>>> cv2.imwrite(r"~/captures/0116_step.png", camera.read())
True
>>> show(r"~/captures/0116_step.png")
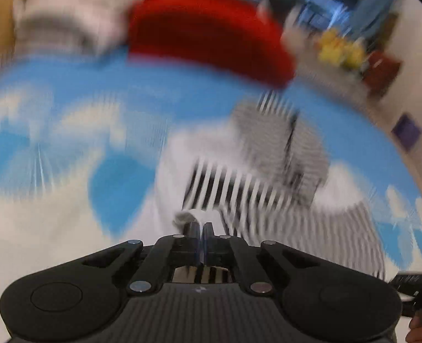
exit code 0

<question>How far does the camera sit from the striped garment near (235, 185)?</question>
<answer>Approx. 31.6 cm.</answer>
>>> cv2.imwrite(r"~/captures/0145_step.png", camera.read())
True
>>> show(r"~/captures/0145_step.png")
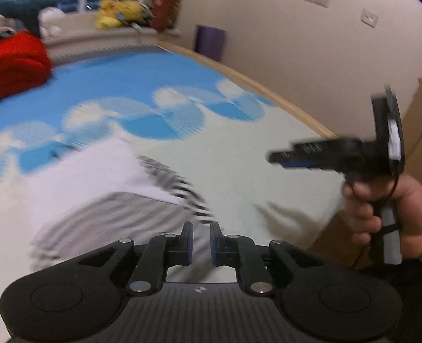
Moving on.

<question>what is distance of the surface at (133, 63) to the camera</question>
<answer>Approx. 87.2 cm.</answer>
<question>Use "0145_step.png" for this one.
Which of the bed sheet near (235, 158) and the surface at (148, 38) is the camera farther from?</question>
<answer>The surface at (148, 38).</answer>
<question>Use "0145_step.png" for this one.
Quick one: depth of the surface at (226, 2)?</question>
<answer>Approx. 111.5 cm.</answer>
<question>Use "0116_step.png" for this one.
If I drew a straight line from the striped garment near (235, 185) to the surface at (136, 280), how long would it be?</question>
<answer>Approx. 26.5 cm.</answer>
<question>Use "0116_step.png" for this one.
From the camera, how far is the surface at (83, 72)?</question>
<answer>Approx. 46.7 cm.</answer>
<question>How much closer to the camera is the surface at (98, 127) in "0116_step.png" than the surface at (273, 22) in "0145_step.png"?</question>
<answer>64.9 cm.</answer>
